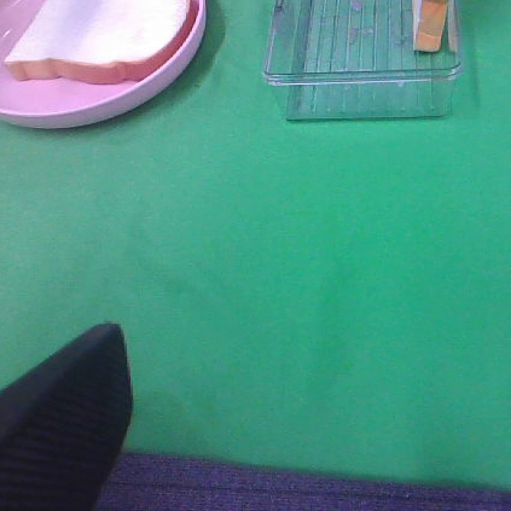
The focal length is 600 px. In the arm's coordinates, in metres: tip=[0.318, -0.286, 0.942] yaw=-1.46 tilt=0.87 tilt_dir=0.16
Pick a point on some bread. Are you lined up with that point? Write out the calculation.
Bread: at (99, 33)
Where the gripper would land if it went straight down: (346, 463)
Gap right in the picture ≈ -0.185 m
Gap up in the picture ≈ 0.303 m
Picture right, in the arm's axes = (cos(yaw), sin(yaw)) = (cos(-1.46), sin(-1.46)) = (0.111, -0.994)
Picture up, in the arm's axes = (-sin(yaw), cos(yaw)) = (0.994, 0.111)
Move = gap right × picture right + gap up × picture up = -0.185 × (0.111, -0.994) + 0.303 × (0.994, 0.111) = (0.281, 0.218) m
Target = tip + move = (0.318, -0.286) + (0.281, 0.218) = (0.599, -0.068) m
Length of the move = √(0.281² + 0.218²) = 0.356 m
Lined up (within 0.02 m)? 0.356 ≥ 0.02, so no
